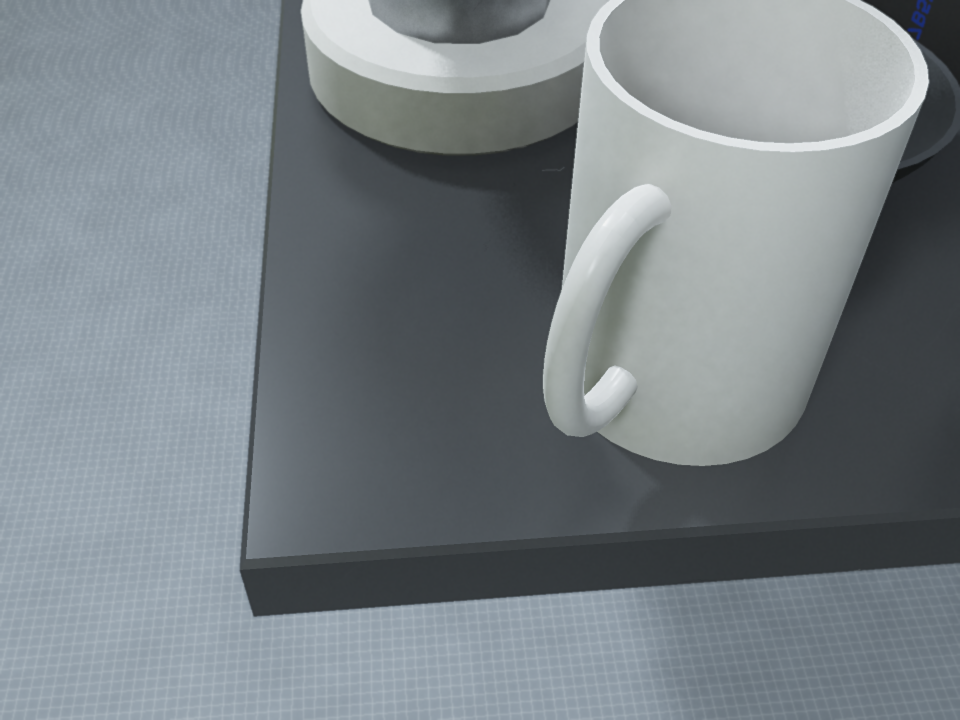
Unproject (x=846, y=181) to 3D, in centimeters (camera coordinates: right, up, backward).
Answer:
(8.2, 4.0, -23.1)

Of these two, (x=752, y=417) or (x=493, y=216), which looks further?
(x=493, y=216)

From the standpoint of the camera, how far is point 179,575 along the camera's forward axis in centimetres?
107.6

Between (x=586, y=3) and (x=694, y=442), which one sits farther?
(x=586, y=3)

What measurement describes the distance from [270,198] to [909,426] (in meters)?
0.235

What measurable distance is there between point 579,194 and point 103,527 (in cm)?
97.4

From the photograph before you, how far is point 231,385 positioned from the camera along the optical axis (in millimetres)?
1253

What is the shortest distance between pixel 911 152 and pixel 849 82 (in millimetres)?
122

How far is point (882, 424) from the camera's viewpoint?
1.035 ft

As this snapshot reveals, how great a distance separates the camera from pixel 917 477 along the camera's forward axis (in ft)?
0.991

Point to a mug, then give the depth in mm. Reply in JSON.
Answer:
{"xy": [720, 215], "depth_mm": 236}

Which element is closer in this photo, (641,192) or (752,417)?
(641,192)

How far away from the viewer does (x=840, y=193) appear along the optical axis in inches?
9.19

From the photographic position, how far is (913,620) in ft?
3.451

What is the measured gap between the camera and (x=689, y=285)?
0.254 meters

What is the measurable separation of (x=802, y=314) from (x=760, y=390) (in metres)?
0.028

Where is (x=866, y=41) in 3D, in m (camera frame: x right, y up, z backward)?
(0.099, 0.082, -0.265)

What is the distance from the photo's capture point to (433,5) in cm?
38.2
